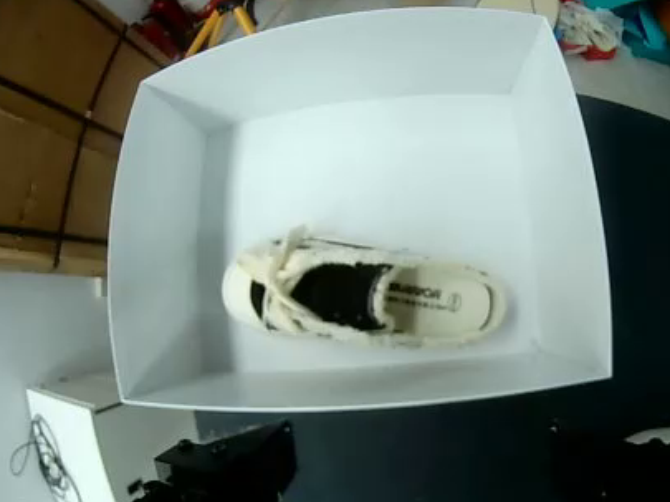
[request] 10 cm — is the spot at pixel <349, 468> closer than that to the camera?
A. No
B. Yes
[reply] A.
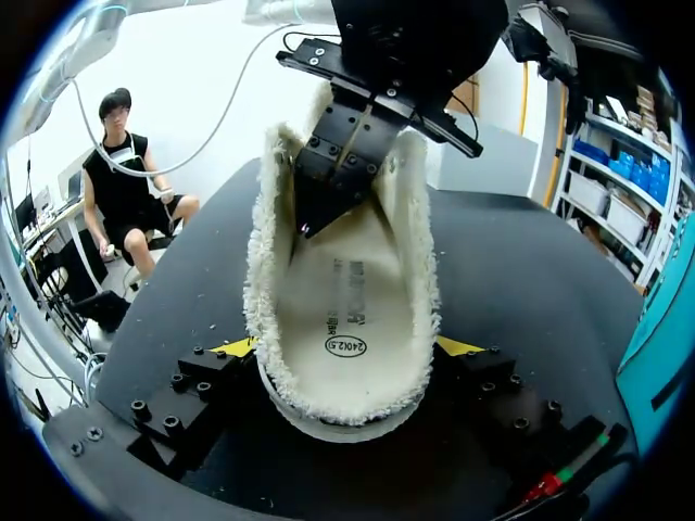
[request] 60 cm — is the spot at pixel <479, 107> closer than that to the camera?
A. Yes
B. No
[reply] B.
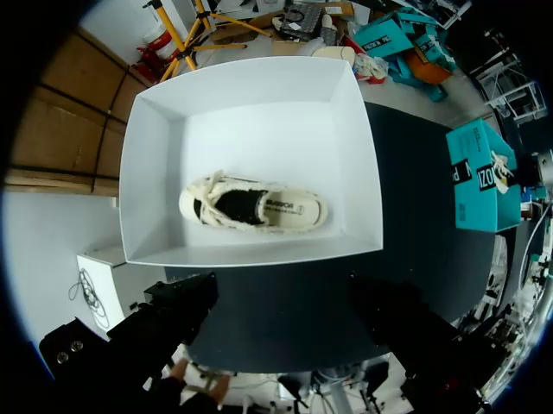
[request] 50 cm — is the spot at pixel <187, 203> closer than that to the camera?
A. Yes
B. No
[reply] A.
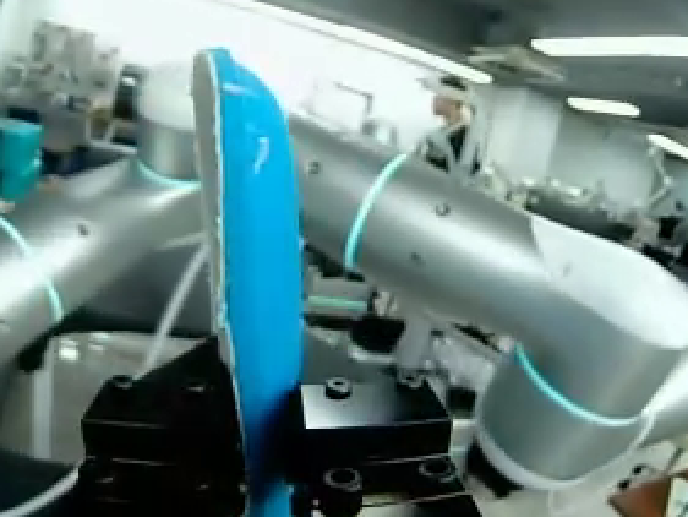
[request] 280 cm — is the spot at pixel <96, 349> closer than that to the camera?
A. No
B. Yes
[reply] B.
